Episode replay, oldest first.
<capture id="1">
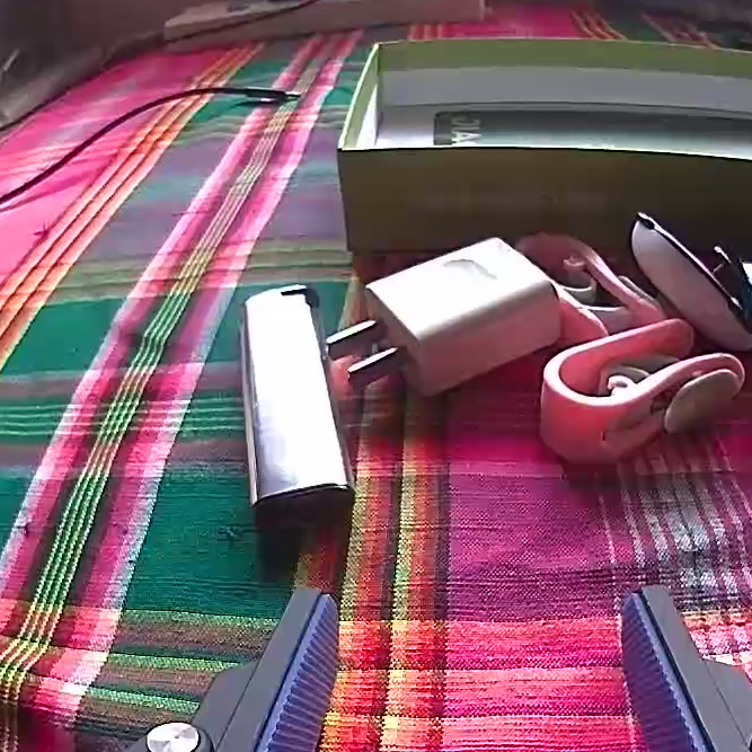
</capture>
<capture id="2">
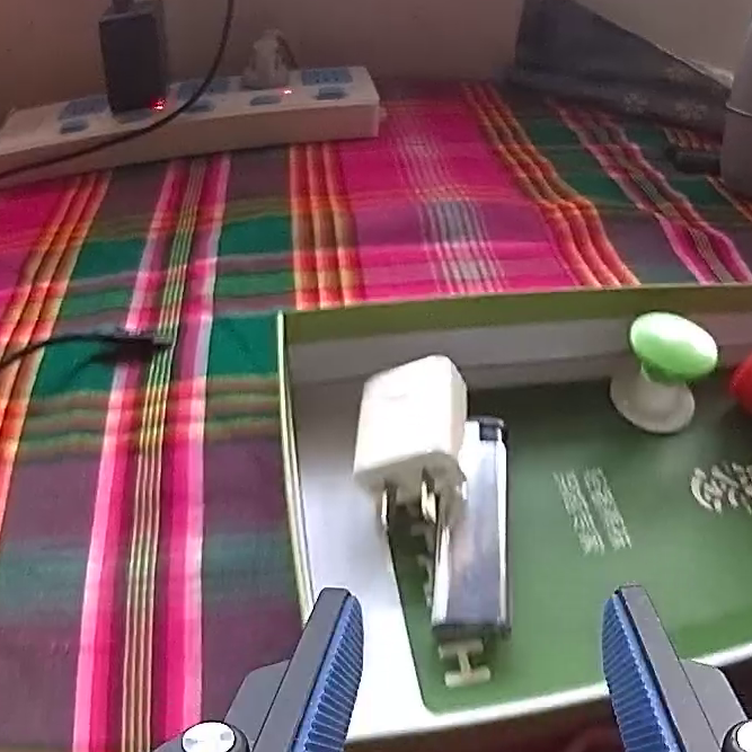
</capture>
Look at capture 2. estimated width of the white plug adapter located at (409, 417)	1.3 inches
